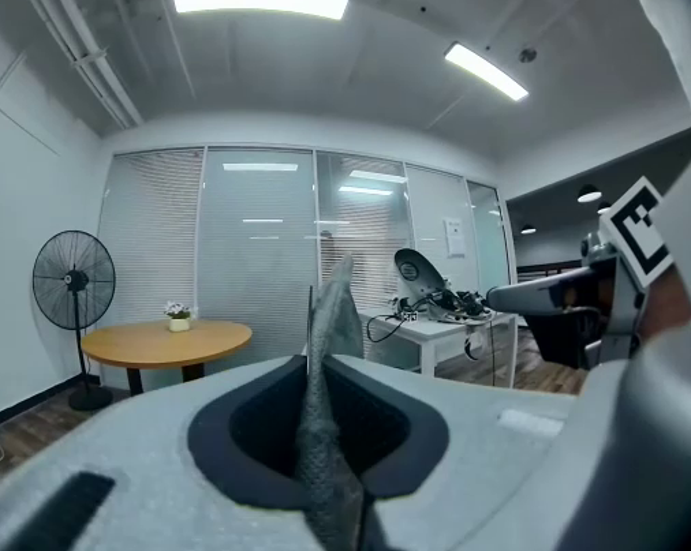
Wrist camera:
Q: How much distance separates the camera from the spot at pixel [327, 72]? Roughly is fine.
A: 1.9 meters
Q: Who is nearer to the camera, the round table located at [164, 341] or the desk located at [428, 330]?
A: the round table
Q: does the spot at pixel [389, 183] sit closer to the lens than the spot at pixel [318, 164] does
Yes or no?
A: no
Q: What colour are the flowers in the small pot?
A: The flowers are white.
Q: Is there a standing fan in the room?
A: Yes, on the left.
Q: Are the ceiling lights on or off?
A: They are on.
